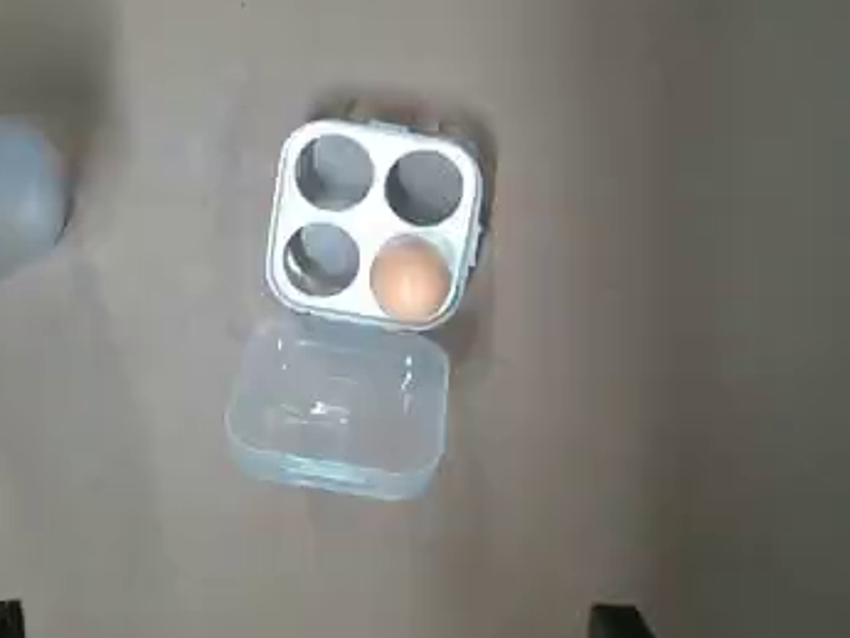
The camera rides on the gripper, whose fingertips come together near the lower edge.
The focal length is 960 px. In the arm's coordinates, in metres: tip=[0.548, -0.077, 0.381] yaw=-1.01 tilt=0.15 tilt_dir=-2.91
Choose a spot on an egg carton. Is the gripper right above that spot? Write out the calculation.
Egg carton: pixel (363, 185)
Spot straight below the gripper: (391, 226)
Gap right in the picture ≈ -0.015 m
Gap up in the picture ≈ 0.019 m
Picture right, in the arm's axes = (cos(yaw), sin(yaw)) = (cos(-1.01), sin(-1.01)) = (0.532, -0.847)
Picture up, in the arm's axes = (-sin(yaw), cos(yaw)) = (0.847, 0.532)
Move = gap right × picture right + gap up × picture up = -0.015 × (0.532, -0.847) + 0.019 × (0.847, 0.532) = (0.008, 0.023) m
New position = tip + move = (0.548, -0.077) + (0.008, 0.023) = (0.556, -0.054) m
Distance to move = √(0.008² + 0.023²) = 0.024 m
Lined up (within 0.02 m)? 0.024 ≥ 0.02, so no
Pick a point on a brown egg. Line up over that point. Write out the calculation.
Brown egg: pixel (412, 282)
Spot straight below the gripper: (391, 226)
Gap right in the picture ≈ 0.011 m
Gap up in the picture ≈ -0.024 m
Picture right, in the arm's axes = (cos(yaw), sin(yaw)) = (cos(-1.01), sin(-1.01)) = (0.532, -0.847)
Picture up, in the arm's axes = (-sin(yaw), cos(yaw)) = (0.847, 0.532)
Move = gap right × picture right + gap up × picture up = 0.011 × (0.532, -0.847) + (-0.024) × (0.847, 0.532) = (-0.014, -0.022) m
New position = tip + move = (0.548, -0.077) + (-0.014, -0.022) = (0.534, -0.099) m
Distance to move = √((-0.014)² + (-0.022)²) = 0.026 m
Lined up before moving (within 0.02 m)? 0.026 ≥ 0.02, so no
